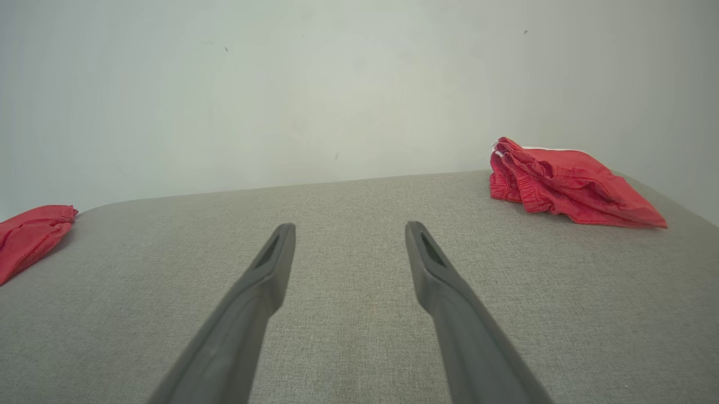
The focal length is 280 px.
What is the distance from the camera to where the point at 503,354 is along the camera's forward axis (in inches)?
2.40

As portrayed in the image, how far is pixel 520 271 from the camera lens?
25.2cm

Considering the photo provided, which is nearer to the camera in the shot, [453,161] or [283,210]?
[283,210]

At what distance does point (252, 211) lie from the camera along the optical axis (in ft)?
1.361

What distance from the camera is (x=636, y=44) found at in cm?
47.4

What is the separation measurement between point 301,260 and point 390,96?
42.0 cm

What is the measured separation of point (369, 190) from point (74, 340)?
38.2 cm

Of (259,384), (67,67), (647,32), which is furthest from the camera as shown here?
(67,67)

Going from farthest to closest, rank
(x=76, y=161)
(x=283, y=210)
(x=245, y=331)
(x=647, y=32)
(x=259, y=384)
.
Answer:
1. (x=76, y=161)
2. (x=647, y=32)
3. (x=283, y=210)
4. (x=259, y=384)
5. (x=245, y=331)

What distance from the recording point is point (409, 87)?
55.2 centimetres

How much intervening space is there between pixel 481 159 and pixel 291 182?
44.6 cm

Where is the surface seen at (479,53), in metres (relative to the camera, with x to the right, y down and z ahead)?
(0.224, -0.320, 0.512)

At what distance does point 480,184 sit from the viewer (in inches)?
16.23

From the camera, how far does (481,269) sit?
0.259 m

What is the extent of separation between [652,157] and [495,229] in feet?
1.836

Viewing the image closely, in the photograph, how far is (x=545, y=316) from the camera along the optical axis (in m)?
0.213

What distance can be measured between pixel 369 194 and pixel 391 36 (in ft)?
1.056

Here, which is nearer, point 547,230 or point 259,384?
point 259,384

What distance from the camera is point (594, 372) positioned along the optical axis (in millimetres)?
176

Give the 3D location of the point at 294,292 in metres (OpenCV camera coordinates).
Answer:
(-0.063, 0.067, 0.262)

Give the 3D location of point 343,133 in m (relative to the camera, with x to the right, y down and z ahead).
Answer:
(-0.038, -0.198, 0.609)

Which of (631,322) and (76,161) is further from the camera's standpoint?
(76,161)

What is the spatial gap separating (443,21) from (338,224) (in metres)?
0.435
